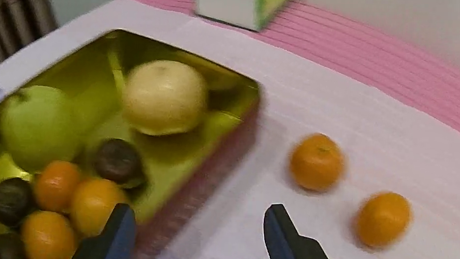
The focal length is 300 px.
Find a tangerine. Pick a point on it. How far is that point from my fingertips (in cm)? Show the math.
Where the fingertips would meet: pixel (200, 217), depth ≈ 12.9 cm
Tangerine: pixel (316, 157), depth ≈ 18.9 cm
Ahead = object depth - fingertip depth = 18.9 - 12.9 = 6.0 cm
Right of the fingertips ≈ 7.7 cm
Down from the fingertips ≈ -2.1 cm
Straight-line distance = √(ahead² + right² + down²) = √(6.0² + 7.7² + (-2.1)²) = 10.0 cm
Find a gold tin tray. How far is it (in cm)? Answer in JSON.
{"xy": [95, 66], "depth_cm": 29.0}
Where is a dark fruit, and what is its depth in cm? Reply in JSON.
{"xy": [13, 198], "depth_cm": 18.6}
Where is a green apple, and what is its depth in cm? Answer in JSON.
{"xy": [38, 129], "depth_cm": 19.3}
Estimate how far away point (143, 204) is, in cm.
20.7
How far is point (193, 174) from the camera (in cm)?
16.5
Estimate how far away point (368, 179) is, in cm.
20.7
